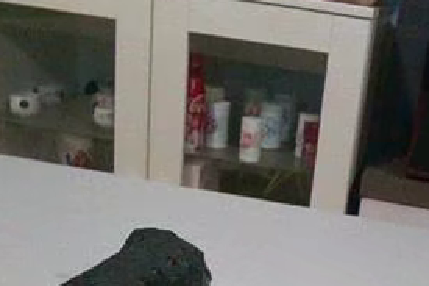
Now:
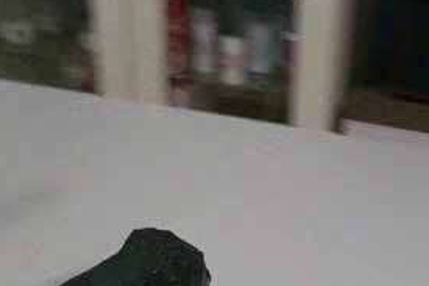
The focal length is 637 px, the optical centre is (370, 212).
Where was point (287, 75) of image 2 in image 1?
[305, 156]
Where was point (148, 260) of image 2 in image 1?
on the gripper
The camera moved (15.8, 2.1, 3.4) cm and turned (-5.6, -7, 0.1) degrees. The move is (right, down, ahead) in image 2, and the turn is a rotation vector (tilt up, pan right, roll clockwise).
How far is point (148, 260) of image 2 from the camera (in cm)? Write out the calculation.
Match in image 1: it moves with the camera, so can't triangulate
Estimated depth ≈ 8.7 cm
